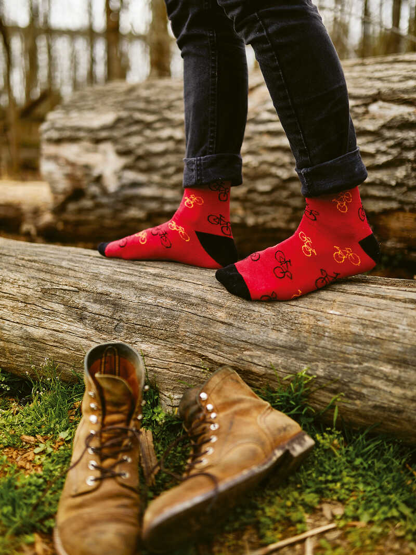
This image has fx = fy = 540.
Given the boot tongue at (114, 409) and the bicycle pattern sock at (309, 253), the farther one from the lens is the bicycle pattern sock.
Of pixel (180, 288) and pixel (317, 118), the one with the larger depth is pixel (180, 288).
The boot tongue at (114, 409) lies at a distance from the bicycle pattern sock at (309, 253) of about 37.1 centimeters.
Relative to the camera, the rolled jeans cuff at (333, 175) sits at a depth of 75.0 centimeters.
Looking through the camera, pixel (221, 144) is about 87.7 centimeters away.
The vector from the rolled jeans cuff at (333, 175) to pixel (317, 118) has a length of 8.0 centimeters.
